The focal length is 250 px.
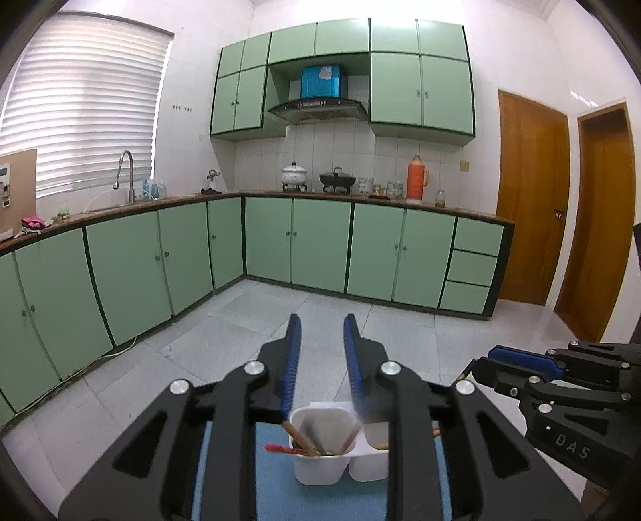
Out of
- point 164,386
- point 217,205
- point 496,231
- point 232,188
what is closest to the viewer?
point 164,386

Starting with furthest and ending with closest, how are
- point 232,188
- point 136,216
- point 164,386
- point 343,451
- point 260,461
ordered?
point 232,188
point 136,216
point 164,386
point 260,461
point 343,451

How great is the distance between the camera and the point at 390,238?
1661 millimetres

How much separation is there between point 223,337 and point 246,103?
75.40 inches

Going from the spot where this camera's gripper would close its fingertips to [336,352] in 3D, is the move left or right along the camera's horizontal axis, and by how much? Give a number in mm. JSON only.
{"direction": "right", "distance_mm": 78}

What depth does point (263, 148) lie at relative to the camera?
7.696ft

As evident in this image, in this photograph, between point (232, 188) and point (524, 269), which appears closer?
point (524, 269)

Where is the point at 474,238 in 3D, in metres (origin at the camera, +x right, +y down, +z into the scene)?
(1.044, -0.167, 1.450)

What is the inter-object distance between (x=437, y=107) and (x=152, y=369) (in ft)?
7.817

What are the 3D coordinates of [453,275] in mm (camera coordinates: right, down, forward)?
(932, 91, 1577)

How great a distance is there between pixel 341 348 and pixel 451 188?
64.16 inches

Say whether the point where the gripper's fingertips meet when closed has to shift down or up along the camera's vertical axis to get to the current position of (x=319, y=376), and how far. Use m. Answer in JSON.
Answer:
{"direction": "down", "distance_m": 0.513}

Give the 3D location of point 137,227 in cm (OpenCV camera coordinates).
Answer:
(-99.3, -19.4, 104.5)

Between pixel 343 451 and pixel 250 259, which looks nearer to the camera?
pixel 343 451

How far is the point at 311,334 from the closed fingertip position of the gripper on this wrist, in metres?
1.376

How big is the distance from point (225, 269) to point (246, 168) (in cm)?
122.7

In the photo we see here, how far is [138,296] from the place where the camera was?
1.101m

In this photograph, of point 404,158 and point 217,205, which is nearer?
point 217,205

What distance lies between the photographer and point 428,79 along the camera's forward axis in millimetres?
1292

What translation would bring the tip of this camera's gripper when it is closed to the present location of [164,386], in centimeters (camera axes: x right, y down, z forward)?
(-74.3, 54.5, 74.9)

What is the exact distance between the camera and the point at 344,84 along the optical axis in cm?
178.5

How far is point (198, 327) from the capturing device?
4.560ft

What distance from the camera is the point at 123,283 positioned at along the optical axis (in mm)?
999

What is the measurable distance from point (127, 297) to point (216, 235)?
84.2cm

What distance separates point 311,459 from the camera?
194 millimetres

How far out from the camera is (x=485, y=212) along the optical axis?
1.829m

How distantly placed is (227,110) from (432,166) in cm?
194.1
